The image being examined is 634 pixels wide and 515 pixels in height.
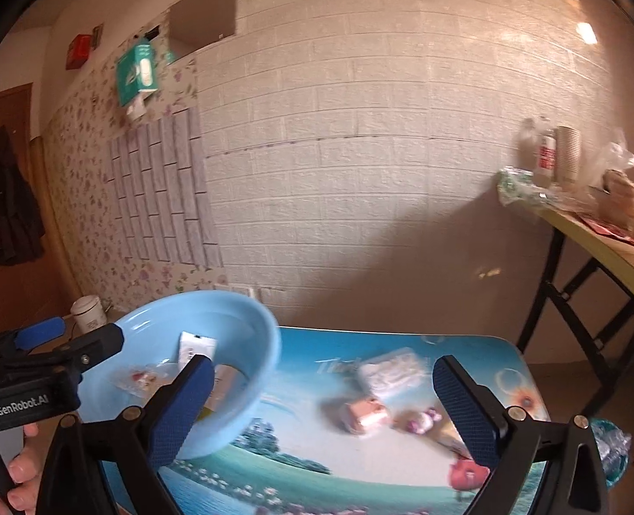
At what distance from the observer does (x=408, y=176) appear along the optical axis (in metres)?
0.659

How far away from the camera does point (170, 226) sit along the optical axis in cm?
95.0

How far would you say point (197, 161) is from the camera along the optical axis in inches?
31.67

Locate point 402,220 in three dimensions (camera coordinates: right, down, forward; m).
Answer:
(0.238, -0.107, 0.711)

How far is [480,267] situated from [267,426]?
28.44 inches

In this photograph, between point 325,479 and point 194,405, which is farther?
point 325,479

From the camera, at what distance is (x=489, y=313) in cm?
73.6

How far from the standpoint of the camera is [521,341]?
0.630 meters

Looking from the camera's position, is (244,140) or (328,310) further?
(328,310)

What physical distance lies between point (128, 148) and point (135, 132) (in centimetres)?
8.6

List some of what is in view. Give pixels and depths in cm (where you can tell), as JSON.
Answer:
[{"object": "printed landscape cloth", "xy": [322, 480], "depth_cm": 18.6}, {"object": "white packet", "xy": [389, 371], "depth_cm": 29.3}, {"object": "yellow folding table", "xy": [601, 250]}, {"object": "tan packet", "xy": [363, 415], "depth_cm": 23.2}]

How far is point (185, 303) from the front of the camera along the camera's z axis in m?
0.350

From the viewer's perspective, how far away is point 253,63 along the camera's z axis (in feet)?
2.043

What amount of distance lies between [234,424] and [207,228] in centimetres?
81.5

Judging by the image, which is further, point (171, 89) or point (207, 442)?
point (171, 89)

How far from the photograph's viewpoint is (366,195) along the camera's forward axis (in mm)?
714

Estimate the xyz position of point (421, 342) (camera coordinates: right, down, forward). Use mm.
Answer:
(157, 126, 363)

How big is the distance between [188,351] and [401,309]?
677 mm
